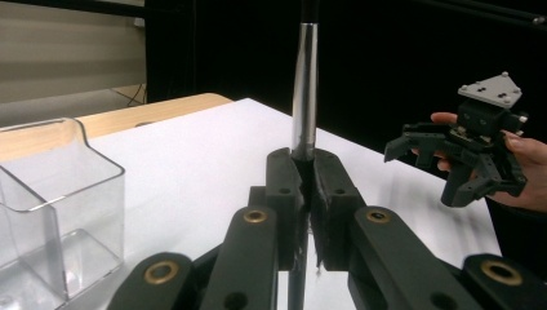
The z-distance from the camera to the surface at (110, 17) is 145.4 cm.
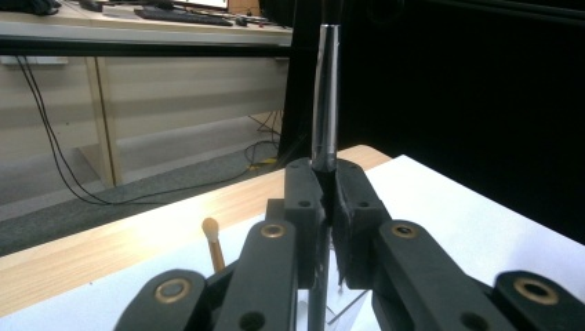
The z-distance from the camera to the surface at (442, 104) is 117.5 cm.
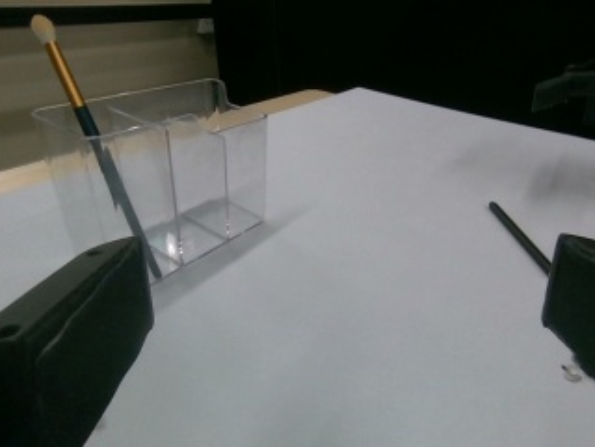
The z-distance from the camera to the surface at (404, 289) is 26.4 cm.
